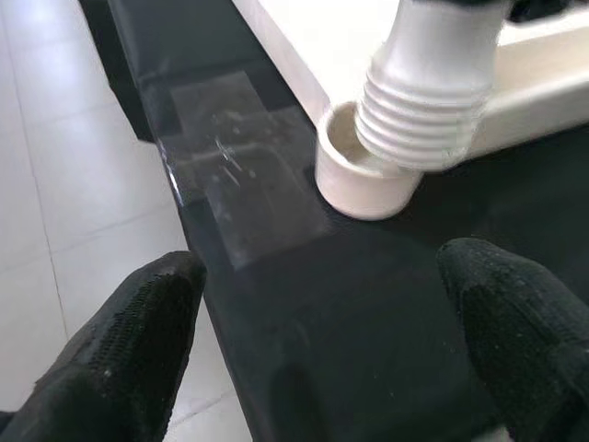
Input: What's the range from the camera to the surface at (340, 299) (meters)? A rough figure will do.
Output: 0.20
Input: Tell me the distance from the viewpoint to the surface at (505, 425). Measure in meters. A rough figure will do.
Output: 0.07
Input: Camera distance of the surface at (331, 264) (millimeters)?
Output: 216
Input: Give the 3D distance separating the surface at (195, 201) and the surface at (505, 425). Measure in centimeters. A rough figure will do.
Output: 21
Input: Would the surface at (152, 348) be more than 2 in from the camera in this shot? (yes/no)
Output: yes
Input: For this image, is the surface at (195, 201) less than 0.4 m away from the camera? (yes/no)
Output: yes
